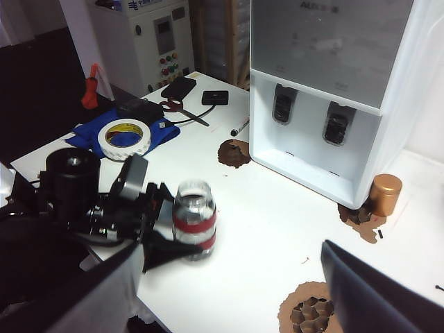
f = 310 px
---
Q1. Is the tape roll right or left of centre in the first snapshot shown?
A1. left

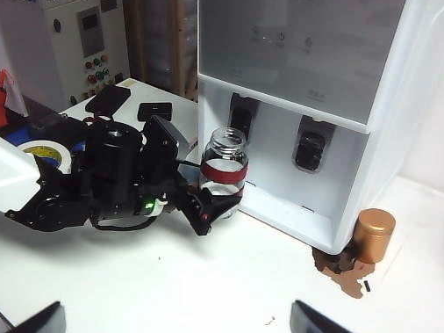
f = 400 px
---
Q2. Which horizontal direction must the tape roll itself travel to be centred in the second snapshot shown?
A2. right

